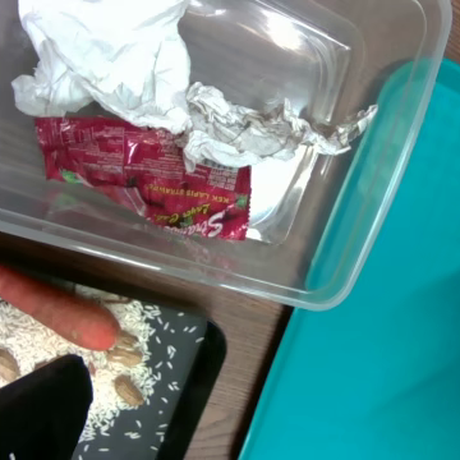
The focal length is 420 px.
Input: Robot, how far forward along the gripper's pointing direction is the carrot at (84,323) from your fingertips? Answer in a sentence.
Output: Projected onto the approach axis, the distance from the fingertips to the carrot at (84,323) comes to 14.4 cm.
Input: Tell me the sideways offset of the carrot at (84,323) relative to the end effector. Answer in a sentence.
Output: Laterally, the carrot at (84,323) lies away from the gripper tips by 13.3 cm left.
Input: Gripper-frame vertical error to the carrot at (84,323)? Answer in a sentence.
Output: In the gripper's frame, the vertical correction needed to align with the carrot at (84,323) is 10.1 cm down.
